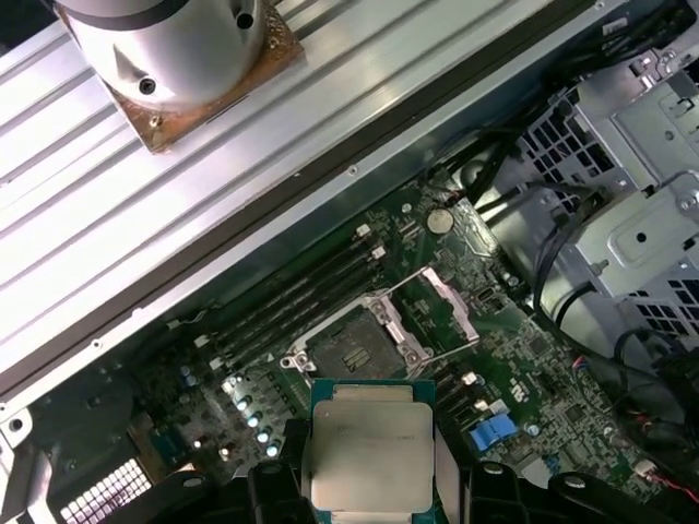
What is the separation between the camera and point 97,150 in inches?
14.66

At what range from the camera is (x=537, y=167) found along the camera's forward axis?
34.8 cm

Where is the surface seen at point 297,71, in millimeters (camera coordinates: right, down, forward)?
(-43, -169, 374)

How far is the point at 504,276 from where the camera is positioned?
1.109ft

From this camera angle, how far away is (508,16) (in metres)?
0.370

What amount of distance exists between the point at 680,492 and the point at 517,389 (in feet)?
0.444

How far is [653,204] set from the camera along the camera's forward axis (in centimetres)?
25.8

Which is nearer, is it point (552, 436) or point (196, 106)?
point (552, 436)

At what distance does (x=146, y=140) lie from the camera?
36.1 cm

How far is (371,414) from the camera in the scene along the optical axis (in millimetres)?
152

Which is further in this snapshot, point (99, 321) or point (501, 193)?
point (501, 193)

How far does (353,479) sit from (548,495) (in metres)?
0.066

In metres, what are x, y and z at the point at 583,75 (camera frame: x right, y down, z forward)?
(0.148, -0.119, 0.268)

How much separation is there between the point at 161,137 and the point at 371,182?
0.658 feet

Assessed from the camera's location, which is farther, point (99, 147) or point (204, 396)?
point (99, 147)

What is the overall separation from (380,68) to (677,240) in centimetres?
25.7

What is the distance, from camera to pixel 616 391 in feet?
1.124
